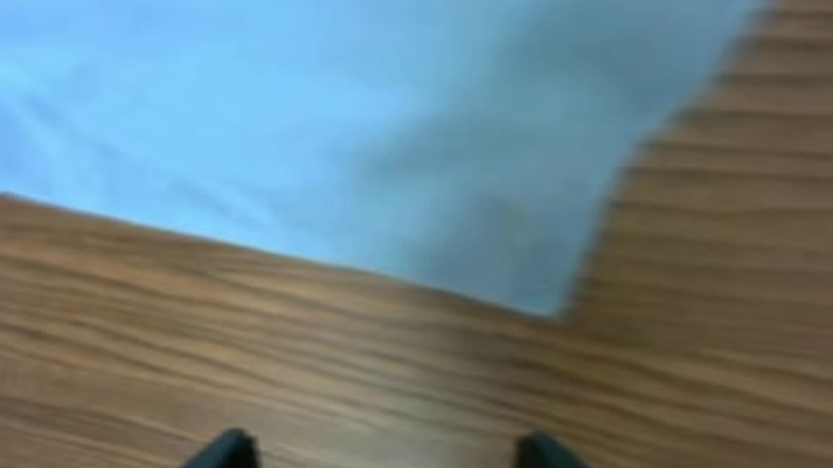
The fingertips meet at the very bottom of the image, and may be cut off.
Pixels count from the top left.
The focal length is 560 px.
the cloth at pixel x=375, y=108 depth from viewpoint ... 18.9 centimetres
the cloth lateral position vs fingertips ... 0.3 centimetres to the left
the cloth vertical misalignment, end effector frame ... 3.7 centimetres up
